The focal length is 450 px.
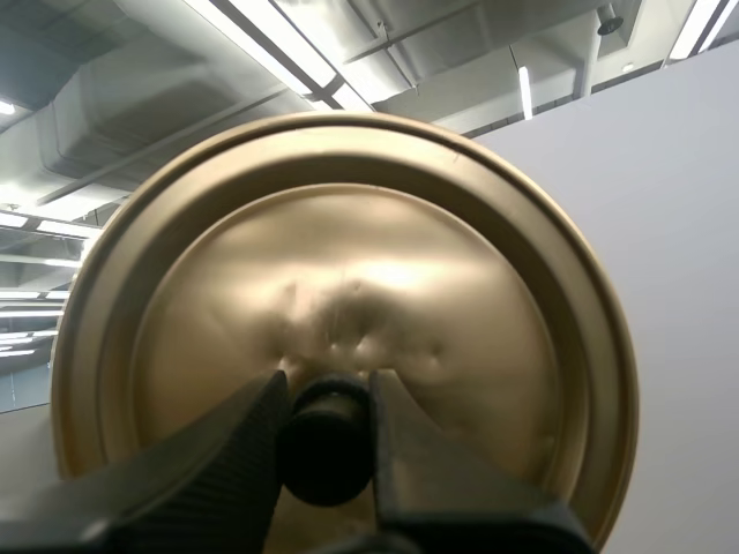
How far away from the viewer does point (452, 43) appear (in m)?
3.184

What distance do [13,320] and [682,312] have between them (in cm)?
632.8

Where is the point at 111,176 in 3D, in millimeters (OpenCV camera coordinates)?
(-2150, -809, 3596)

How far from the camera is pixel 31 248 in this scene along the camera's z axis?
466.8 centimetres

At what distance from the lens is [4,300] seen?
15.788 feet

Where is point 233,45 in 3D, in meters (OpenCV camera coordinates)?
(-0.854, -1.371, 2.646)

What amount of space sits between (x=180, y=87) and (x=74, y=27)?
29.36 inches

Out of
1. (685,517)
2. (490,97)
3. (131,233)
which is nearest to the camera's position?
(131,233)

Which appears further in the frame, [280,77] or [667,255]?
[280,77]

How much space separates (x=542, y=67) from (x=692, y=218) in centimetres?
378.1

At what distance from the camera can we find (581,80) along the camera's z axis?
3924 millimetres

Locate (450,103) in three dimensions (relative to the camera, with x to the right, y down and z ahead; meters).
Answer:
(0.654, -1.547, 4.004)

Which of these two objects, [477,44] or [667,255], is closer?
[667,255]

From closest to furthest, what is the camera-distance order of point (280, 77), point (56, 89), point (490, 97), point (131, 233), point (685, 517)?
point (131, 233)
point (685, 517)
point (280, 77)
point (56, 89)
point (490, 97)

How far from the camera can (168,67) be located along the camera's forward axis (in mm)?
2790

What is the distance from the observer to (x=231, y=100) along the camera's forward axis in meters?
3.108

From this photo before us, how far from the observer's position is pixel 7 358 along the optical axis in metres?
4.862

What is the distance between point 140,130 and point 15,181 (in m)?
1.129

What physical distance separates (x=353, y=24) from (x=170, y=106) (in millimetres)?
1336

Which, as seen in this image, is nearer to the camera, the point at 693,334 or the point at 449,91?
the point at 693,334

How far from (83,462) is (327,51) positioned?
3.317 meters

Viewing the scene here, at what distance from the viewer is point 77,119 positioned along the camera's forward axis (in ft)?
10.087

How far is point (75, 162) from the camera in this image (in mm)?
3307
